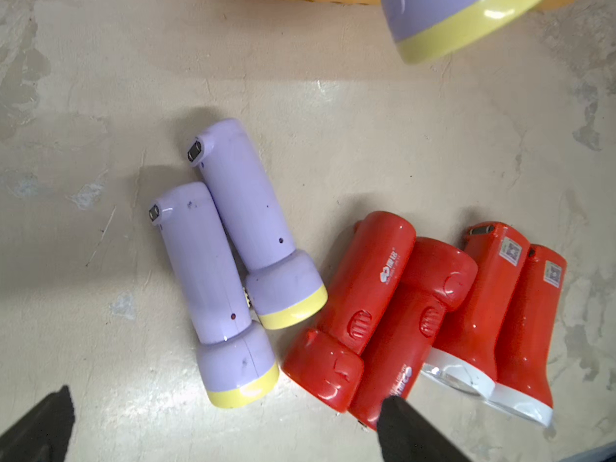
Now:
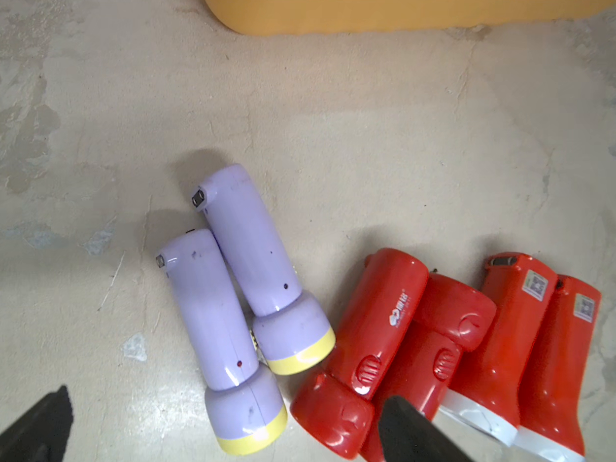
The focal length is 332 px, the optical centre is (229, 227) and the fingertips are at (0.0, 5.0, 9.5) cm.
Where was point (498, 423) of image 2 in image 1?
[478, 377]
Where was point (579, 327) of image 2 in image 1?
[548, 292]
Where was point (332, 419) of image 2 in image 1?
[325, 372]
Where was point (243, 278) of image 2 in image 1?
[237, 233]
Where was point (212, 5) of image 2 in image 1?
out of view
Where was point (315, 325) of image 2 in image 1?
[309, 279]
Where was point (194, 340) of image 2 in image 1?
[187, 292]
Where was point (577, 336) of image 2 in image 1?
[546, 300]
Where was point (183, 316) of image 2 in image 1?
[175, 271]
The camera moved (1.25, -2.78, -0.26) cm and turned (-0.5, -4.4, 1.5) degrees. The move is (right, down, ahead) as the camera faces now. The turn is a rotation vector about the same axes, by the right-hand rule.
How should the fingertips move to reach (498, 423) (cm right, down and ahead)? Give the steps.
In image 1: (478, 377)
Lens distortion: small
Corrected for the turn = (478, 377) rotated by (0.5, 4.4, -1.5) degrees = (523, 376)
Disparity in y = 376 - 423 = -47 px
Pixels from centre = 376 - 227 = 149 px
Depth = (focal length × move down - pixels from centre × move ahead) / disparity = (332 × (-2.78) - 149 × (-0.26)) / (-47) = (-922.96 - (-38.74)) / (-47) = -884.22 / (-47) = 18.8 cm
Right of the camera ≈ 15.4 cm
Down from the camera ≈ 10.5 cm
From the fingertips = (right, down, depth) - fingertips = (15.4, 10.5, 18.8) - (0.0, 5.0, 9.5) = (15.4, 5.5, 9.3) cm
Between the fingers? no
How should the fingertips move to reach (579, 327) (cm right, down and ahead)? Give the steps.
In image 1: (548, 292)
Lens distortion: small
Corrected for the turn = (548, 292) rotated by (0.5, 4.4, -1.5) degrees = (602, 285)
Disparity in y = 285 - 327 = -42 px
Pixels from centre = 285 - 227 = 58 px
Depth = (focal length × move down - pixels from centre × move ahead) / disparity = (332 × (-2.78) - 58 × (-0.26)) / (-42) = (-922.96 - (-15.08)) / (-42) = -907.88 / (-42) = 21.6 cm
Right of the camera ≈ 23.0 cm
Down from the camera ≈ 6.1 cm
From the fingertips = (right, down, depth) - fingertips = (23.0, 6.1, 21.6) - (0.0, 5.0, 9.5) = (23.0, 1.1, 12.1) cm
Between the fingers? no
